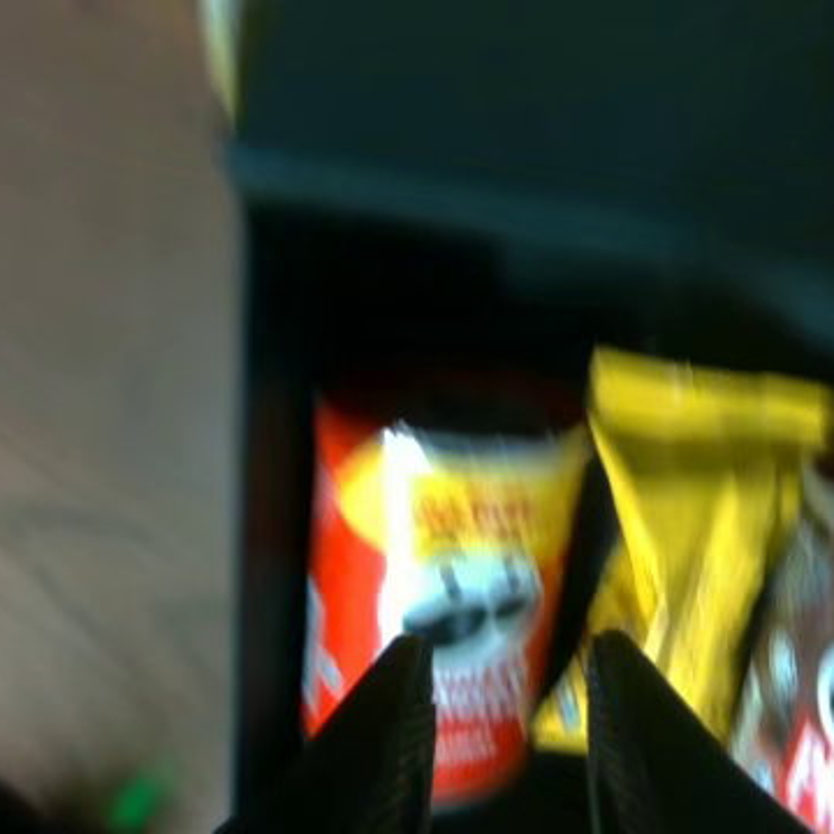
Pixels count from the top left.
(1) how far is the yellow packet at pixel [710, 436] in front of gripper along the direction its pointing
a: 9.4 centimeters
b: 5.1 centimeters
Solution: a: 9.4 centimeters
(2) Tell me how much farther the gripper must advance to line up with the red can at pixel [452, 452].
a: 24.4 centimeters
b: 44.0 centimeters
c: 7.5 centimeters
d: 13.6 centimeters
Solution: c: 7.5 centimeters
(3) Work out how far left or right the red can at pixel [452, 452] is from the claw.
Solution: 1.1 centimeters to the left
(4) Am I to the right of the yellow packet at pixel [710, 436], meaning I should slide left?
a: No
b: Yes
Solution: a: No
